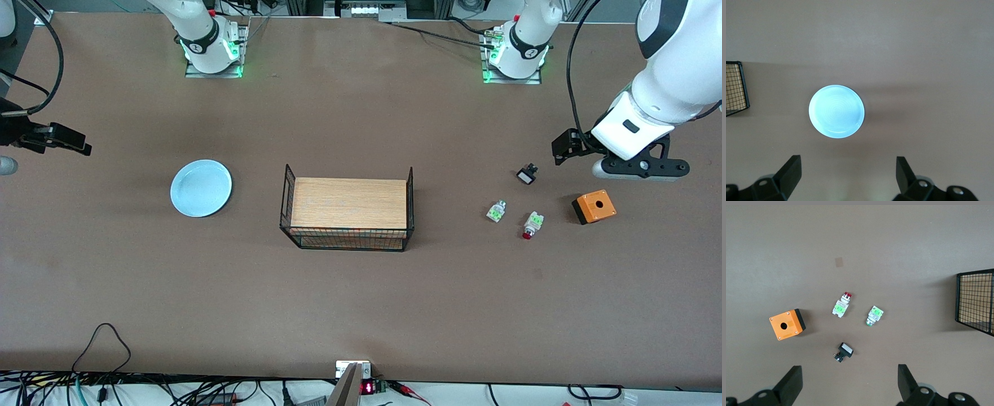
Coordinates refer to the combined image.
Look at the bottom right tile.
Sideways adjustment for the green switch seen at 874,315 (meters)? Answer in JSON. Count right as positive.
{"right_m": 0.052}
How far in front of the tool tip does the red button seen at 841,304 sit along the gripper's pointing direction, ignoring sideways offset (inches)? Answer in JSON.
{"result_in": 14.3}
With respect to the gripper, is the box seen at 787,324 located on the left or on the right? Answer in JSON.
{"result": "left"}
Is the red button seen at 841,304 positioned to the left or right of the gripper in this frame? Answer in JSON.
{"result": "left"}
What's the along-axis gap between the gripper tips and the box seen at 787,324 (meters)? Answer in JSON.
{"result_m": 0.334}
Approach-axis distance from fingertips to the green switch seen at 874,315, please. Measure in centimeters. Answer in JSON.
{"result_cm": 35.9}
